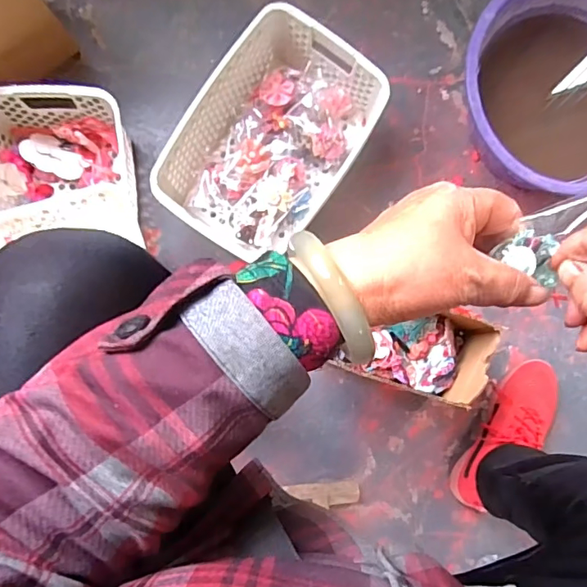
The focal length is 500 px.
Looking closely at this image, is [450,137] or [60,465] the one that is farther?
[450,137]

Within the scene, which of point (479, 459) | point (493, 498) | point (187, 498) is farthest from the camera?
point (479, 459)

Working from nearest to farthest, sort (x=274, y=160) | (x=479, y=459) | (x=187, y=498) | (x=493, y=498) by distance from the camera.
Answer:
(x=187, y=498), (x=493, y=498), (x=479, y=459), (x=274, y=160)

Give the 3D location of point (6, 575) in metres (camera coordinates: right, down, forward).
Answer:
(-0.112, 0.111, 0.187)

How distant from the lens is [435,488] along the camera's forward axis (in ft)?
2.34

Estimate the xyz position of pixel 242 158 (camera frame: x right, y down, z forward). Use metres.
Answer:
(-0.065, -0.174, 0.711)

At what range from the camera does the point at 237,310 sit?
0.753 feet

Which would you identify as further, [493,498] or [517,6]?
[517,6]

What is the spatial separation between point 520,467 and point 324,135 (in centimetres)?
50.1

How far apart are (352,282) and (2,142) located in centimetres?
68.2

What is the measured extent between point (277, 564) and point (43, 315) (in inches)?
7.10

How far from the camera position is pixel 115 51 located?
2.617ft

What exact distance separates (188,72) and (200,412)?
2.262 feet

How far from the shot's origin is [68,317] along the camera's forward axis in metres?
0.27

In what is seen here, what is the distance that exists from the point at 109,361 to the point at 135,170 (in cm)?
58.6

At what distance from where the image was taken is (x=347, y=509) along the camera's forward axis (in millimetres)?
714

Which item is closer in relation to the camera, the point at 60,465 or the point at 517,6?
the point at 60,465

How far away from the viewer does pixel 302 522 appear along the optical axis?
0.34 m

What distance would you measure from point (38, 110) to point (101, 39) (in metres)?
0.15

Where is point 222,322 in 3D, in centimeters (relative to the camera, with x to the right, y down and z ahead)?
(-3.1, 1.5, 22.7)

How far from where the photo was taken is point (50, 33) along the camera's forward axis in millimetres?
714

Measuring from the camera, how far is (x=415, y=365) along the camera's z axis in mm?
656

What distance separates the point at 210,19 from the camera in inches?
31.59
